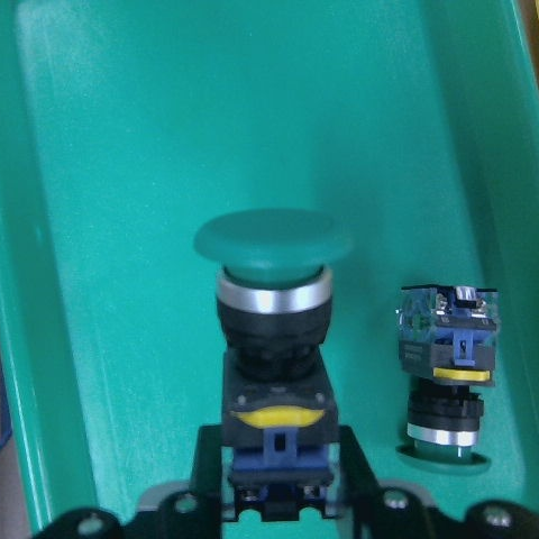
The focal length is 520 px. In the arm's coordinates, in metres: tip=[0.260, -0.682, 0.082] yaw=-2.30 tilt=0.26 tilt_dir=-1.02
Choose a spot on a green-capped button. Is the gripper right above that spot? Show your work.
Green-capped button: pixel (280, 247)
Going straight down, the gripper lands at: (274, 457)
Offset right in the image ~ -0.004 m
Offset up in the image ~ 0.057 m
Image right, in the arm's axes = (cos(yaw), sin(yaw)) = (cos(-2.30), sin(-2.30)) = (-0.666, -0.746)
Image up, in the arm's axes = (-sin(yaw), cos(yaw)) = (0.746, -0.666)
Move = offset right * image right + offset up * image up = -0.004 * (-0.666, -0.746) + 0.057 * (0.746, -0.666) = (0.045, -0.035) m
Target = tip + move = (0.260, -0.682) + (0.045, -0.035) = (0.305, -0.717) m
Length of the move = sqrt(0.045**2 + (-0.035)**2) = 0.057 m
Lined up (within 0.02 m)? 0.057 >= 0.02, so no
